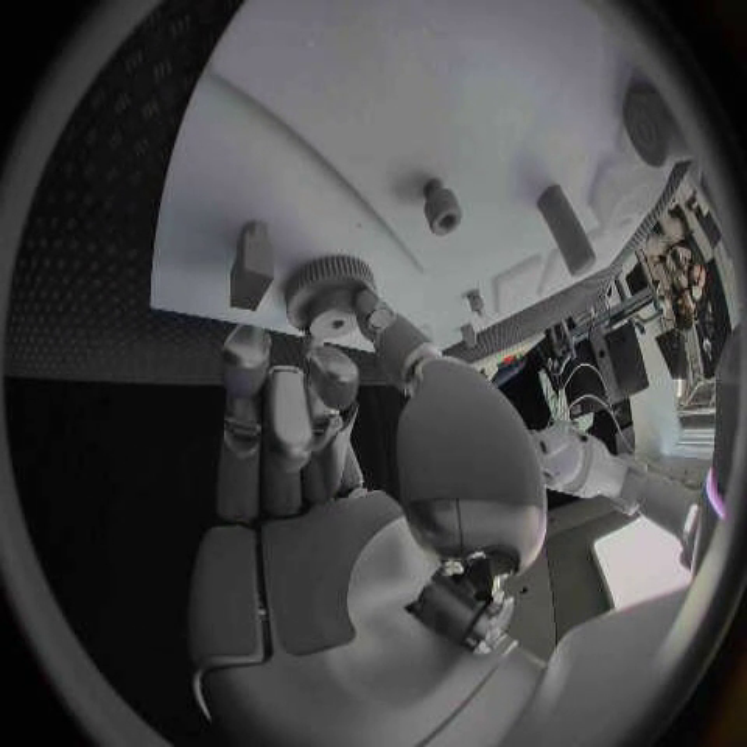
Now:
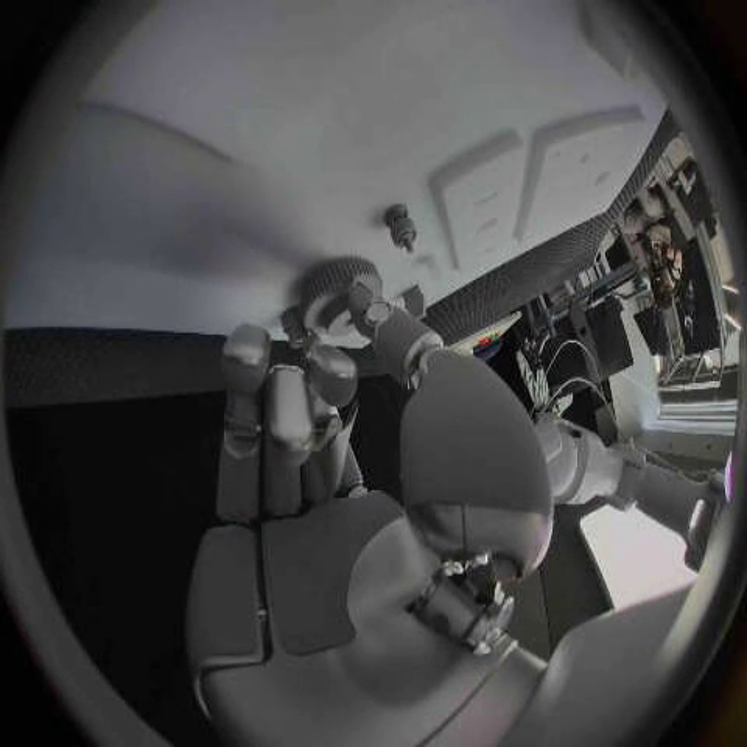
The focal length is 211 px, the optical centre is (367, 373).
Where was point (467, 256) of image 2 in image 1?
[505, 305]
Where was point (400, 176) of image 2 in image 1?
[481, 276]
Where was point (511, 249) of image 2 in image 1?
[534, 298]
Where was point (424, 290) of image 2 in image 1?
[473, 324]
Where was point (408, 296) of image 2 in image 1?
[465, 328]
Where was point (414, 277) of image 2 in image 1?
[471, 317]
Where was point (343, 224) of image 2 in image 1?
[448, 295]
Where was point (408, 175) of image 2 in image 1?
[485, 276]
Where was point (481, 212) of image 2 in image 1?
[517, 286]
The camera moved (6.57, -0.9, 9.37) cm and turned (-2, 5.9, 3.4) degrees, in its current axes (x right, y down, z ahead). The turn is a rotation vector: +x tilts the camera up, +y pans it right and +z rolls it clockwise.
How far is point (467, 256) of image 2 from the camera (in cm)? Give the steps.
Match in image 1: (505, 305)
Lens distortion: too large to triangulate
Depth by eye ~ 15.8 cm
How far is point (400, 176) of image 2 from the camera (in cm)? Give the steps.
Match in image 1: (481, 276)
Lens distortion: too large to triangulate
Depth by eye ~ 8.0 cm
